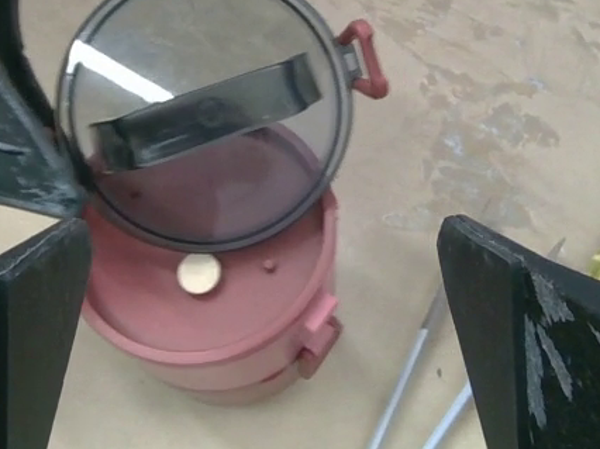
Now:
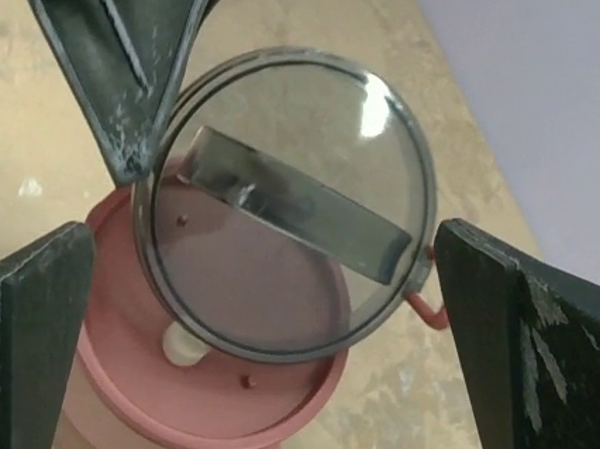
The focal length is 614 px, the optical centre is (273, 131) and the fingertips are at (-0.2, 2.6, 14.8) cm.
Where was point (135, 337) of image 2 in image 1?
[155, 294]
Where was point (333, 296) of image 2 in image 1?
[290, 149]
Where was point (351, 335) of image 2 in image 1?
[327, 168]
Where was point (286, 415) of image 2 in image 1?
[313, 265]
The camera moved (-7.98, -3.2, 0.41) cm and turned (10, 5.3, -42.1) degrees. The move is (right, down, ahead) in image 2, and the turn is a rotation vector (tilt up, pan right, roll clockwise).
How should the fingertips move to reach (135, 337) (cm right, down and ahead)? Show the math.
In image 1: (155, 294)
Lens distortion: small
With the camera's turn undone = (155, 294) rotated by (-10, -5.3, 42.1) degrees = (-33, 257)
Parallax in x = -33 − 135 = -168 px
Pixels from centre = -33 − 273 = -306 px
Depth = (focal length × move right − pixels from centre × move ahead) ÷ parallax = (614 × (-7.98) − (-306) × 0.41) ÷ (-168) = (-4899.72 − (-125.46)) ÷ (-168) = -4774.26 ÷ (-168) = 28.4 cm
Right of the camera = (x − centre x) × depth ÷ focal length = (135 − 273) × 28.4 ÷ 614 = -6.4 cm
Down from the camera = (y − centre y) × depth ÷ focal length = (337 − 131) × 28.4 ÷ 614 = 9.5 cm
Offset = (right, down, depth) − fingertips = (-6.4, 9.5, 28.4) − (-0.2, 2.6, 14.8) = (-6.2, 6.9, 13.6) cm
Between the fingers? no
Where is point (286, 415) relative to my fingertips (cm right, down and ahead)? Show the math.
In image 1: (313, 265)
Lens distortion: small
With the camera's turn undone = (313, 265) rotated by (-10, -5.3, 42.1) degrees = (116, 345)
Parallax in x = 116 − 286 = -170 px
Pixels from centre = 116 − 273 = -157 px
Depth = (focal length × move right − pixels from centre × move ahead) ÷ parallax = (614 × (-7.98) − (-157) × 0.41) ÷ (-170) = (-4899.72 − (-64.37)) ÷ (-170) = -4835.35 ÷ (-170) = 28.4 cm
Right of the camera = (x − centre x) × depth ÷ focal length = (286 − 273) × 28.4 ÷ 614 = 0.6 cm
Down from the camera = (y − centre y) × depth ÷ focal length = (415 − 131) × 28.4 ÷ 614 = 13.1 cm
Offset = (right, down, depth) − fingertips = (0.6, 13.1, 28.4) − (-0.2, 2.6, 14.8) = (0.8, 10.5, 13.6) cm
Between the fingers? no
